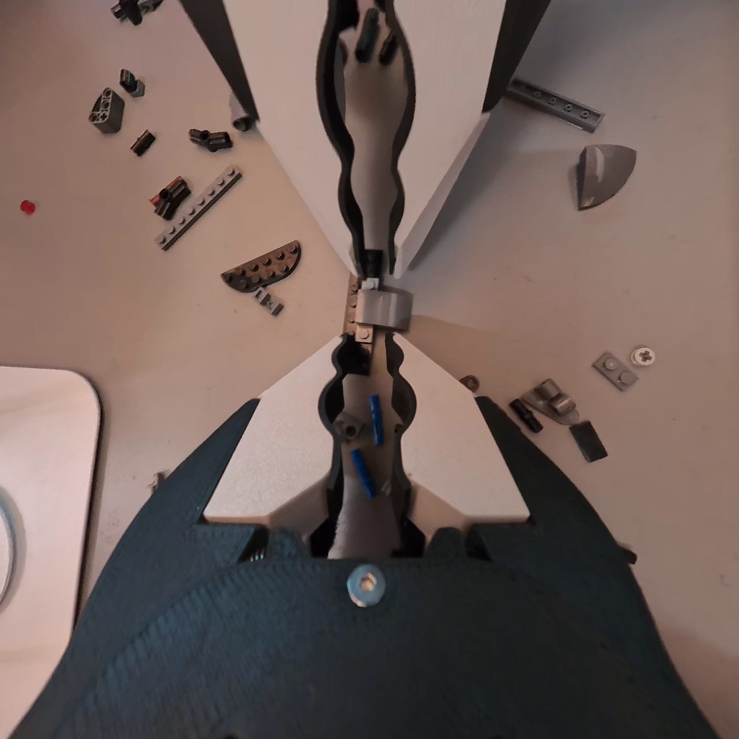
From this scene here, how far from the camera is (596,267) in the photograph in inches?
5.55

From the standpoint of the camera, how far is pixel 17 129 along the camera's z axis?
0.707ft

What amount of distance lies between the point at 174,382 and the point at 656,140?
10.54 inches

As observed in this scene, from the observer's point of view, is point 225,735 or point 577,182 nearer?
point 225,735

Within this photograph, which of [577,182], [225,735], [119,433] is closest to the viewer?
[225,735]

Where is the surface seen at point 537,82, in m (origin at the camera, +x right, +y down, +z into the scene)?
(0.083, -0.141, 0.153)

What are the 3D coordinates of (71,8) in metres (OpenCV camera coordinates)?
(-0.207, -0.251, 0.215)

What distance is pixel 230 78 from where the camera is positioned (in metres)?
0.081

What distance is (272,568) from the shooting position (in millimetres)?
51

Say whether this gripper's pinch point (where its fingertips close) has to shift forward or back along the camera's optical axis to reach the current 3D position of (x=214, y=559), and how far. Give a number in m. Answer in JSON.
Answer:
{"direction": "back", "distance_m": 0.096}

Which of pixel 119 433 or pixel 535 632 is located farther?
pixel 119 433

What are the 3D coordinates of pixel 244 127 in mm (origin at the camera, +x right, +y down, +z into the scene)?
(-72, -139, 178)

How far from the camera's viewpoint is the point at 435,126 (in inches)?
3.34

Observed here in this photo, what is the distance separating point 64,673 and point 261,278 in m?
0.157

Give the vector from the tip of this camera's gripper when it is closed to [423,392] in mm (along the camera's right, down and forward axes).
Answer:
(17, 22, -55)

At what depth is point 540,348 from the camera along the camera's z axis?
0.142 metres

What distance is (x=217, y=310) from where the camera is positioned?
0.574 ft

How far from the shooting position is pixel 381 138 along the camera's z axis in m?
0.165

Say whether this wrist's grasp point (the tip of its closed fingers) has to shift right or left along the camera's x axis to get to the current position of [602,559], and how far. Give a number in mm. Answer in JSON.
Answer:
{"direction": "right", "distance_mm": 42}

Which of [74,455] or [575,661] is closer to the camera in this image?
[575,661]

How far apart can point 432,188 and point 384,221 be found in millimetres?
67

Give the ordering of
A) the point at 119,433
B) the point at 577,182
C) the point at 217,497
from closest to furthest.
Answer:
1. the point at 217,497
2. the point at 577,182
3. the point at 119,433

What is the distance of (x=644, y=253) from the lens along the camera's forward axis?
13.8 cm

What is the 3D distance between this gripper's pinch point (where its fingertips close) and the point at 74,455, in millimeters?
186

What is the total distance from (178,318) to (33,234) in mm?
129

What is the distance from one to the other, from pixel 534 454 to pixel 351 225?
9.3 cm
